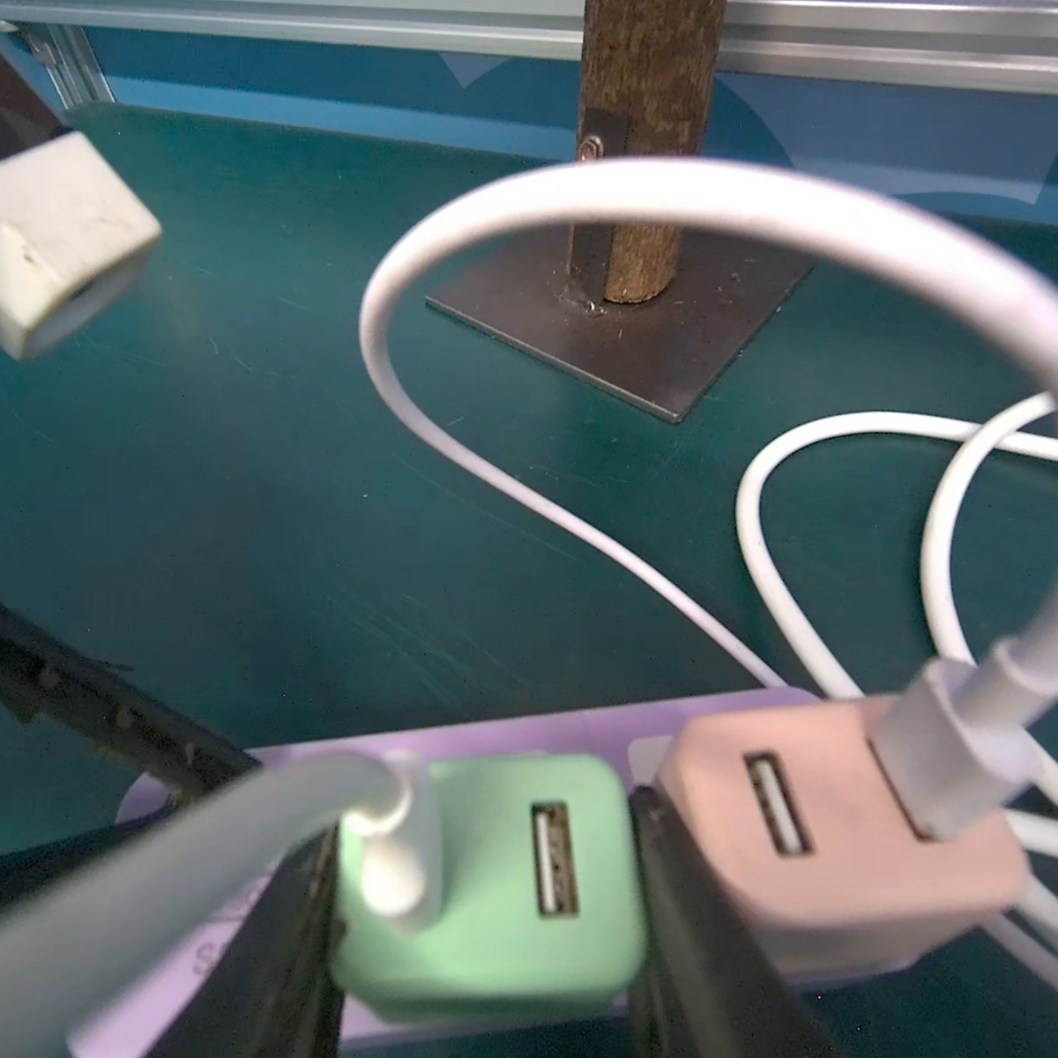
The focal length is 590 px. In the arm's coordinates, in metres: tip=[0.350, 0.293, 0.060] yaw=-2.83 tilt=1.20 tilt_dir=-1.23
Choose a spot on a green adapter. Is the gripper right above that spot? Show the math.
Green adapter: at (509, 897)
Where the gripper would land: (508, 839)
Offset right in the image ~ 0.000 m
Offset up in the image ~ -0.009 m
Image right, in the arm's axes = (cos(yaw), sin(yaw)) = (cos(-2.83), sin(-2.83)) = (-0.952, -0.307)
Image up, in the arm's axes = (-sin(yaw), cos(yaw)) = (0.307, -0.952)
Move = offset right * image right + offset up * image up = 0.000 * (-0.952, -0.307) + (-0.009) * (0.307, -0.952) = (-0.003, 0.009) m
New position = tip + move = (0.350, 0.293) + (-0.003, 0.009) = (0.347, 0.302) m
Distance to move = sqrt((-0.003)**2 + 0.009**2) = 0.009 m
Lined up (within 0.02 m)? 0.009 < 0.02, so yes
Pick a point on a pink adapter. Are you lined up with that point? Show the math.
Pink adapter: at (830, 845)
Where the gripper would land: (508, 839)
Offset right in the image ~ 0.043 m
Offset up in the image ~ -0.003 m
Image right, in the arm's axes = (cos(yaw), sin(yaw)) = (cos(-2.83), sin(-2.83)) = (-0.952, -0.307)
Image up, in the arm's axes = (-sin(yaw), cos(yaw)) = (0.307, -0.952)
Move = offset right * image right + offset up * image up = 0.043 * (-0.952, -0.307) + (-0.003) * (0.307, -0.952) = (-0.042, -0.010) m
New position = tip + move = (0.350, 0.293) + (-0.042, -0.010) = (0.308, 0.283) m
Distance to move = sqrt((-0.042)**2 + (-0.010)**2) = 0.043 m
Lined up (within 0.02 m)? 0.043 >= 0.02, so no
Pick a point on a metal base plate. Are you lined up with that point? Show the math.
Metal base plate: at (619, 339)
Where the gripper would land: (508, 839)
Offset right in the image ~ 0.052 m
Offset up in the image ~ 0.202 m
Image right, in the arm's axes = (cos(yaw), sin(yaw)) = (cos(-2.83), sin(-2.83)) = (-0.952, -0.307)
Image up, in the arm's axes = (-sin(yaw), cos(yaw)) = (0.307, -0.952)
Move = offset right * image right + offset up * image up = 0.052 * (-0.952, -0.307) + 0.202 * (0.307, -0.952) = (0.013, -0.208) m
New position = tip + move = (0.350, 0.293) + (0.013, -0.208) = (0.363, 0.085) m
Distance to move = sqrt(0.013**2 + (-0.208)**2) = 0.208 m
Lined up (within 0.02 m)? 0.208 >= 0.02, so no
